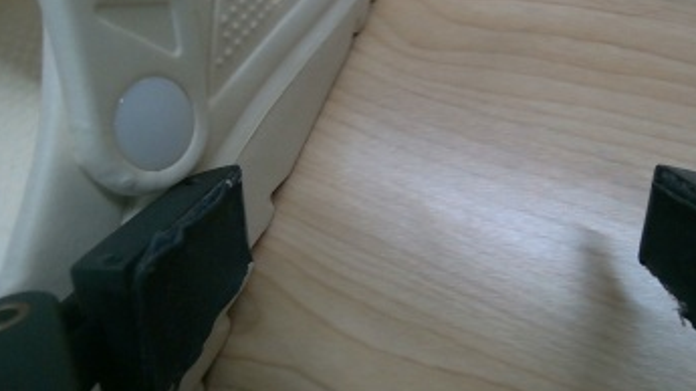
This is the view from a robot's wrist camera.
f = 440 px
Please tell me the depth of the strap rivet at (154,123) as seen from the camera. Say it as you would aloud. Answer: Seven centimetres.
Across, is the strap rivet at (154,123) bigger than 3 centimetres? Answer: No.
